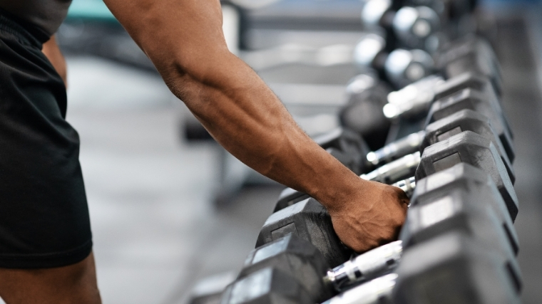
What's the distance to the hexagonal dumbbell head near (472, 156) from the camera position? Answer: 39.8 in
